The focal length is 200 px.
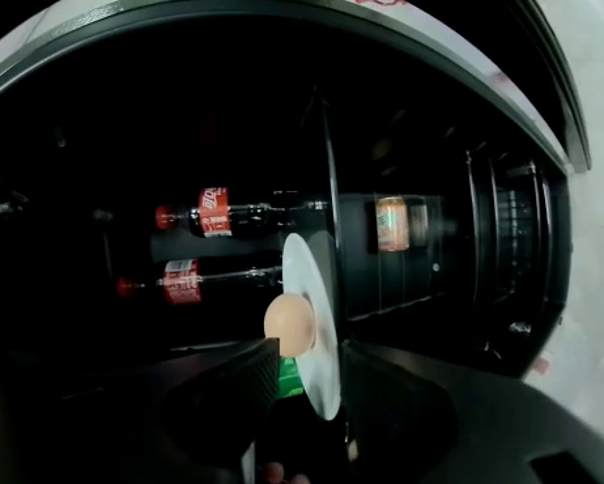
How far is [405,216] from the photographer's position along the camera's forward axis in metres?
0.387

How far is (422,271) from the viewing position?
45.6 centimetres

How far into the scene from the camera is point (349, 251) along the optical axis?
41.5 centimetres

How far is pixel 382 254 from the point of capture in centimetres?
42.6

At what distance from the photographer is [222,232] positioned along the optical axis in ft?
0.738

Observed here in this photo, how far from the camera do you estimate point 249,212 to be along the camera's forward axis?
9.01 inches

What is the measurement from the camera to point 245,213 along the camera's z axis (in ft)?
0.746

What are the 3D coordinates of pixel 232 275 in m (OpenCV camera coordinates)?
(-0.091, 0.043, 0.247)

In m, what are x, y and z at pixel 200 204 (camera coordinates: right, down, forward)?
(-0.115, -0.042, 0.209)

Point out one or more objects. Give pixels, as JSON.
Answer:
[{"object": "egg", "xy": [292, 323]}, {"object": "plate", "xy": [315, 296]}]

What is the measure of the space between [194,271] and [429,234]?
0.508 metres

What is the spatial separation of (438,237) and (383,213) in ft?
0.668

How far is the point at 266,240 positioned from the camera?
304 mm
